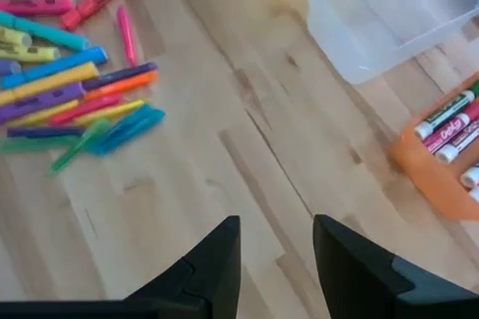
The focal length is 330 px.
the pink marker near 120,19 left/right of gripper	Left
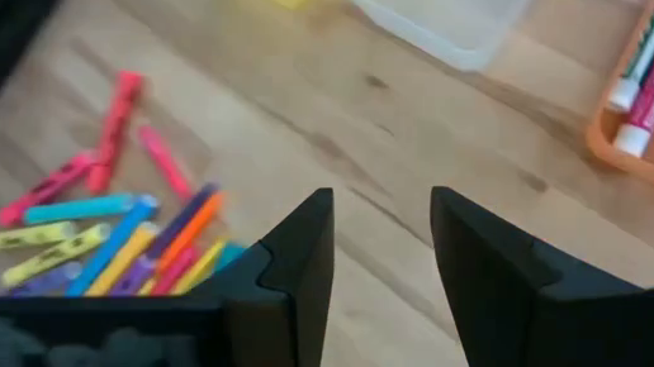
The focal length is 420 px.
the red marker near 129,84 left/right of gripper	Left
